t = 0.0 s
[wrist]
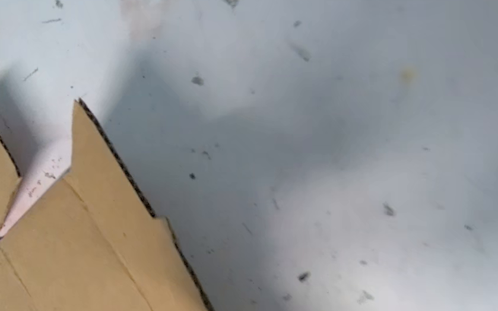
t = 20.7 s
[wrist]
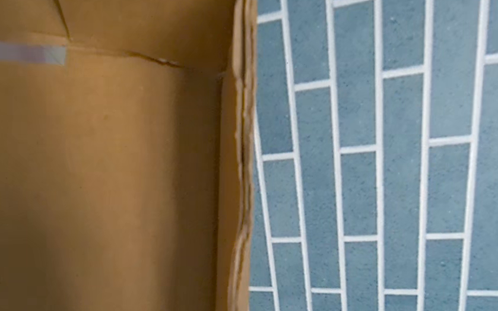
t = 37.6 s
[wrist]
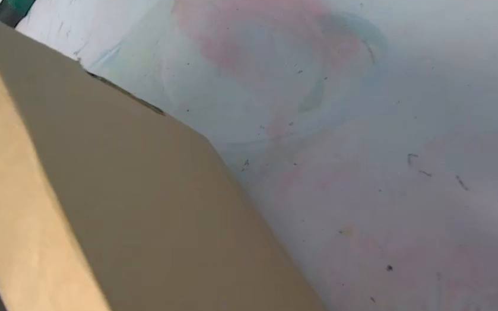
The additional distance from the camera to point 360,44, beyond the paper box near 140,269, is 0.177 meters.
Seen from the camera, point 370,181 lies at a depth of 0.260 meters.
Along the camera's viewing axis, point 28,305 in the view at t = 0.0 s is 0.183 meters out.
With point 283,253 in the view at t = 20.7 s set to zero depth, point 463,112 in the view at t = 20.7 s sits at -0.077 meters.
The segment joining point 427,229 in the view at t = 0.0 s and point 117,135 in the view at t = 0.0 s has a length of 0.133 meters.
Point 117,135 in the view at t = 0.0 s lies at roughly 0.183 meters from the camera.
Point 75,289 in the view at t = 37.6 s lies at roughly 0.095 meters from the camera.
